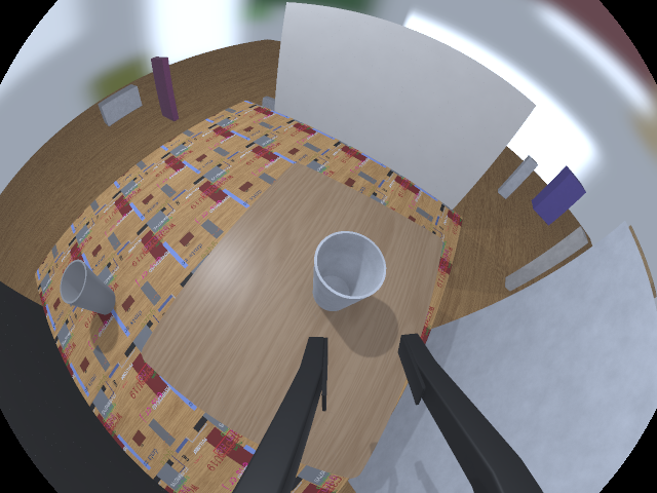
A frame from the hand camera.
<question>Measure the cup seen at 346,270 to pixel 490,181, straight line.</question>
<answer>261.3 cm</answer>
<question>For this image, is the camera closer to pixel 325,159 or not, when compared with the cup seen at 346,270? Return a boolean.</question>
<answer>False</answer>
<question>Which is farther away in this picture, pixel 490,181 or pixel 439,265?</question>
<answer>Pixel 490,181</answer>
